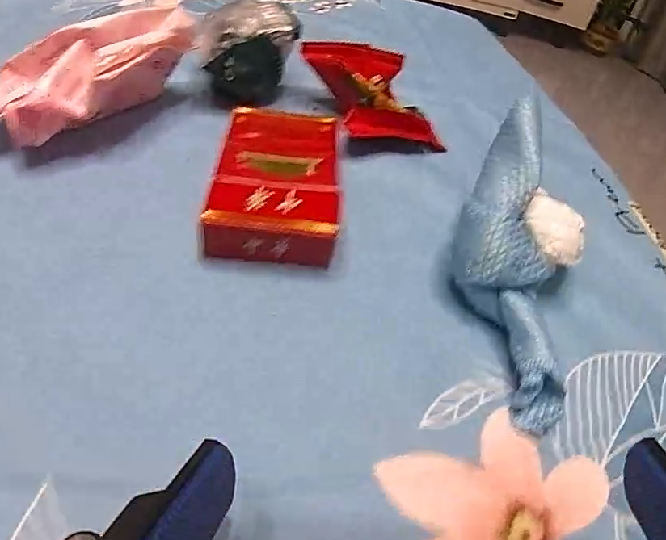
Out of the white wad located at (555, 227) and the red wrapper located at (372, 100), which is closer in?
white wad
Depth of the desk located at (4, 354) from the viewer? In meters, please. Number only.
0.158
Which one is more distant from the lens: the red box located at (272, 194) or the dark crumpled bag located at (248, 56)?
dark crumpled bag
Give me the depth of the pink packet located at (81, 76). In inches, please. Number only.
8.6
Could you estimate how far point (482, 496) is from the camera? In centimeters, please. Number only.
14.8
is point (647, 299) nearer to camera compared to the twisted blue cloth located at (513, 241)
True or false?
false
